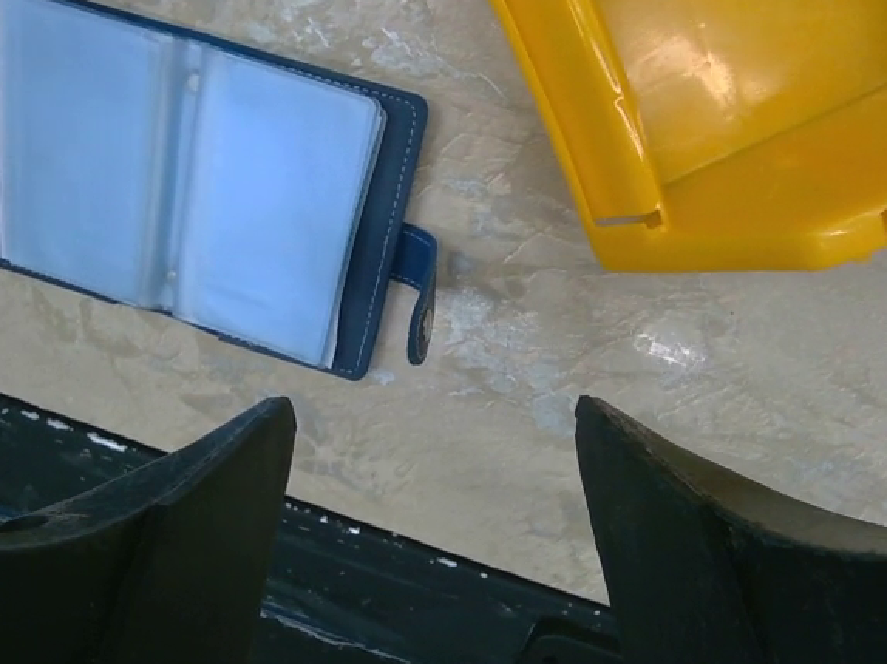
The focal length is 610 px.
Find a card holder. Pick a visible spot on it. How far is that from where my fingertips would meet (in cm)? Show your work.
Where the fingertips would meet: pixel (433, 411), depth: about 14.9 cm
Card holder: pixel (215, 182), depth: about 20.4 cm
Ahead = object depth - fingertip depth = 20.4 - 14.9 = 5.5 cm
Right of the fingertips: about -7.4 cm
Down from the fingertips: about -7.0 cm
Distance = sqrt(ahead^2 + right^2 + down^2) = sqrt(5.5^2 + (-7.4)^2 + (-7.0)^2) = 11.6 cm
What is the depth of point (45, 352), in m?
0.255
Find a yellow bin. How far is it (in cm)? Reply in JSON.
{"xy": [730, 101], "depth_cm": 17.8}
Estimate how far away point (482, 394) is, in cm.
23.0
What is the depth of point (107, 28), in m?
0.192
